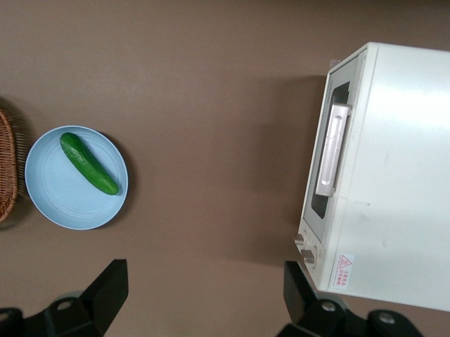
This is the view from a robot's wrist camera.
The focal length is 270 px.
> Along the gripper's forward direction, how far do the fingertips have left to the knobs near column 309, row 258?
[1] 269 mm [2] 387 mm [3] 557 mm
1
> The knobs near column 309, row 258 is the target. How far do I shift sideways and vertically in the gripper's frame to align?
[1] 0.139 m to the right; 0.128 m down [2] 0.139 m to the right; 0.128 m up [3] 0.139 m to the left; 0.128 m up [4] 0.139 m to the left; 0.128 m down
1
